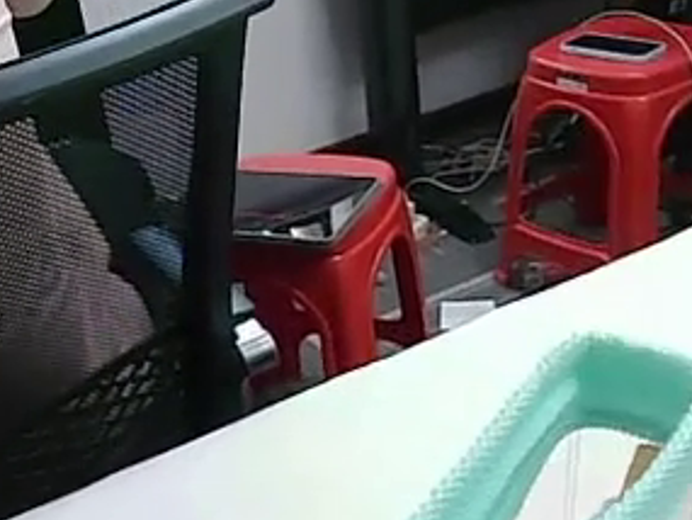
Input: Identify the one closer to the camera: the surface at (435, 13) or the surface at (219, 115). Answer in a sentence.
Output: The surface at (435, 13) and the surface at (219, 115) differ in depth, and the closer of them is the surface at (219, 115).
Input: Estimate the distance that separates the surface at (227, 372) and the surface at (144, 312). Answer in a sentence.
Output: A straight line from the surface at (227, 372) to the surface at (144, 312) would be 2.8 inches long.
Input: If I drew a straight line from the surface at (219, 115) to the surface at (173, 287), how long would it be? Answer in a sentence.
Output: The direct distance between the surface at (219, 115) and the surface at (173, 287) works out to 4.8 inches.
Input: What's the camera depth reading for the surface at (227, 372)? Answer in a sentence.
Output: From where the picture was taken, the surface at (227, 372) is about 29.0 inches away.
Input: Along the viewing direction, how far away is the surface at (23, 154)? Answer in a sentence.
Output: The z-distance from the camera to the surface at (23, 154) is 23.3 inches.
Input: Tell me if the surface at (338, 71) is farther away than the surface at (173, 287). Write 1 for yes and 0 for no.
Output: 1
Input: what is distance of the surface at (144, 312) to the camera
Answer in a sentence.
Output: The estimated depth of the surface at (144, 312) from the camera is 28.1 inches.
